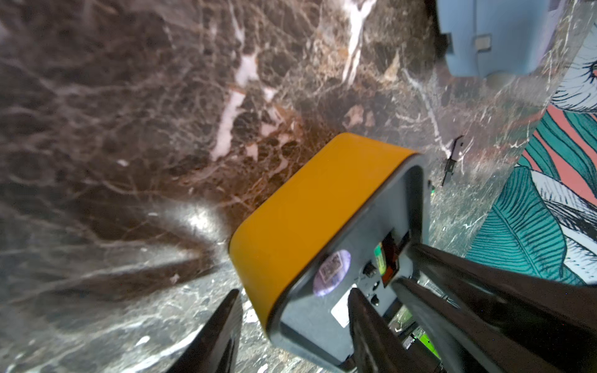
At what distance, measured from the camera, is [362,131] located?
128mm

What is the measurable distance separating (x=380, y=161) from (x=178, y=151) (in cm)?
7.9

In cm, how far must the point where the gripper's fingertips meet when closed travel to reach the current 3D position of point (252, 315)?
5.4

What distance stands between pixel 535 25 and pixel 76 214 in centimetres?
19.1

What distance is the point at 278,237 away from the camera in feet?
0.283

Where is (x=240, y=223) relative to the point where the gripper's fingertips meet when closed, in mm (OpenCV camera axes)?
(-26, -31, 6)

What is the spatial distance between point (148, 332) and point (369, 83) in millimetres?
158

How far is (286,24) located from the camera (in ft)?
0.260

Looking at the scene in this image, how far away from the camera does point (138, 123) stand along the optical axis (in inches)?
2.56

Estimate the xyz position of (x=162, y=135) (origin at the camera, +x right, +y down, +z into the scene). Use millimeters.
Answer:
(-43, -14, 70)

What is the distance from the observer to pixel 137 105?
2.49 inches

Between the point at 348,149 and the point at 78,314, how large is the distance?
0.404ft

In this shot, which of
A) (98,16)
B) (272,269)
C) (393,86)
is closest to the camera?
(98,16)

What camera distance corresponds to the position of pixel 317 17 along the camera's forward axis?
3.36 inches

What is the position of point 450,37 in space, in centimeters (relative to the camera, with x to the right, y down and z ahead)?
(8.7, -7.4, 11.5)

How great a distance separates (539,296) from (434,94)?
0.427ft

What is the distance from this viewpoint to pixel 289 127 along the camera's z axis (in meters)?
0.097

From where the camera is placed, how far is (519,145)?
0.435m

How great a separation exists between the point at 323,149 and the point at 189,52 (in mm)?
70

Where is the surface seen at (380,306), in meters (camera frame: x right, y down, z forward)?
(0.063, 0.084, 0.150)

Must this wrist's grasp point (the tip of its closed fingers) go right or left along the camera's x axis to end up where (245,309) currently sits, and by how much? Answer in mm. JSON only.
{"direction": "left", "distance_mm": 29}

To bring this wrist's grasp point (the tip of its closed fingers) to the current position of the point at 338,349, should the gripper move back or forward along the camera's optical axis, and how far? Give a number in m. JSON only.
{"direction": "forward", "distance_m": 0.043}

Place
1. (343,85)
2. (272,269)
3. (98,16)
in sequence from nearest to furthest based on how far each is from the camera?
(98,16) < (272,269) < (343,85)

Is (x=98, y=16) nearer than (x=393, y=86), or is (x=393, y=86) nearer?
(x=98, y=16)

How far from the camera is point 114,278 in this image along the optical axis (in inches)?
3.05

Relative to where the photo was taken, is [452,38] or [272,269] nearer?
[272,269]

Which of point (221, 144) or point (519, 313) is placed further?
point (519, 313)
